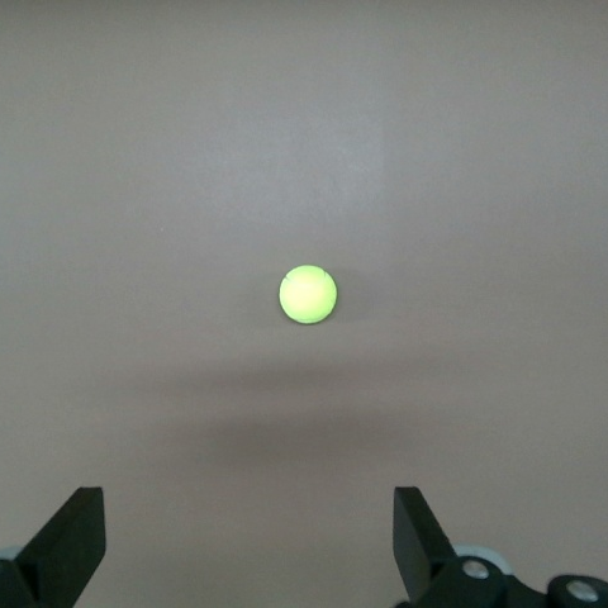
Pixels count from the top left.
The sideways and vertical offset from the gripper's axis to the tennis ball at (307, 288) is 4 cm right and 5 cm up.
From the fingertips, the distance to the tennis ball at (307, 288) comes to 40 cm.
